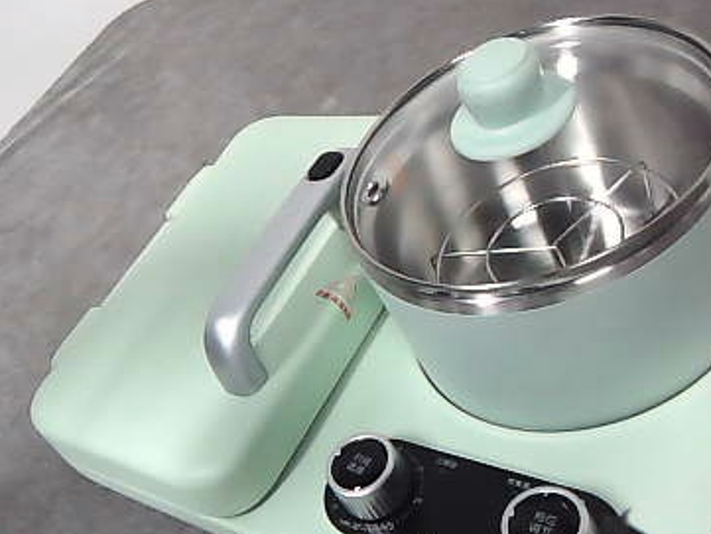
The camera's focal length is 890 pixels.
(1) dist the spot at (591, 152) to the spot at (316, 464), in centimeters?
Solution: Between the spot at (591, 152) and the spot at (316, 464), the distance is 18.5 cm.
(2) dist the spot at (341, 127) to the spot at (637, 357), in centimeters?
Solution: Between the spot at (341, 127) and the spot at (637, 357), the distance is 25.5 cm.
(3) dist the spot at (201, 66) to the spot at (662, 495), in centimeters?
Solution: Between the spot at (201, 66) and the spot at (662, 495), the distance is 68.5 cm.
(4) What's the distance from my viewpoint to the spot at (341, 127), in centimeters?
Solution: Seen from the camera, the spot at (341, 127) lies at a depth of 54.1 cm.
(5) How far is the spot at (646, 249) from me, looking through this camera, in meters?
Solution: The distance from the camera to the spot at (646, 249) is 0.317 m.
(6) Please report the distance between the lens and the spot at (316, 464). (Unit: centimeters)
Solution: The z-distance from the camera to the spot at (316, 464) is 41.3 cm.
